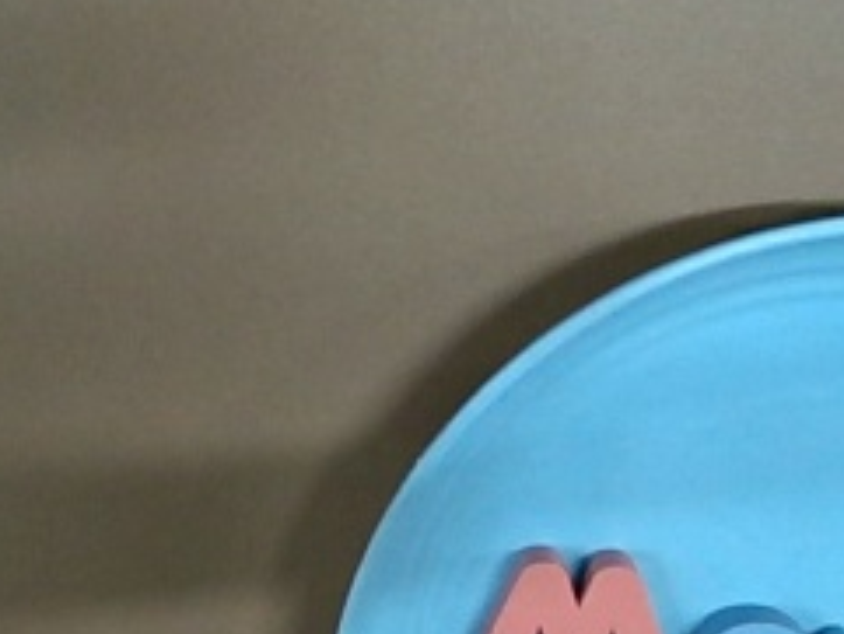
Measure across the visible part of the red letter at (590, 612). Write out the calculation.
Actual span ≈ 2.9 cm
Opposite edges: (497, 608), (651, 615)
Apparent span = √((651 − 497)² + (615 − 608)²) = 154 px
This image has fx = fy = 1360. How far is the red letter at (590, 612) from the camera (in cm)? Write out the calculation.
Depth = focal length × actual span / apparent span = 1360 × 2.9 / 154 = 25.6 cm
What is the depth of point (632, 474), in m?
0.257
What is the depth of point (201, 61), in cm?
24.1
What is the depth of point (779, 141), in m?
0.244
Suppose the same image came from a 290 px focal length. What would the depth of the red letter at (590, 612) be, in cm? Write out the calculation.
Depth = focal length × actual span / apparent span = 290 × 2.9 / 154 = 5.5 cm
